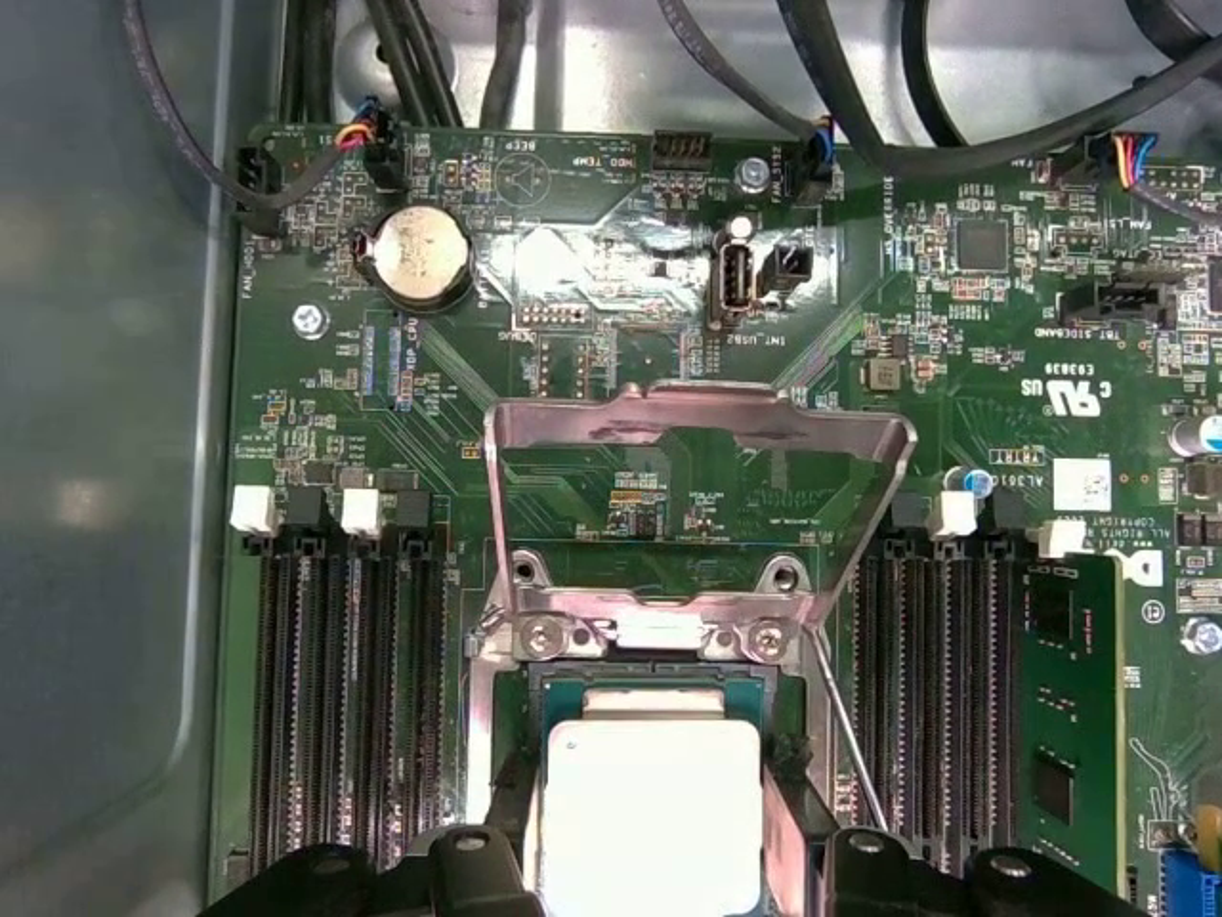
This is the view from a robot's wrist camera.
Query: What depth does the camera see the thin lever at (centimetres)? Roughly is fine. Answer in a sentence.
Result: From the viewpoint of this photo, the thin lever is 16 cm away.
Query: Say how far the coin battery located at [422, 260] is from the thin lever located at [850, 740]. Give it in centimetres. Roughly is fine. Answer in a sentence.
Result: The coin battery and the thin lever sit about 14 cm from each other.
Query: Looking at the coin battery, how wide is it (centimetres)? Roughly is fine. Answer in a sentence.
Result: The real width of the coin battery is roughly 2 cm.
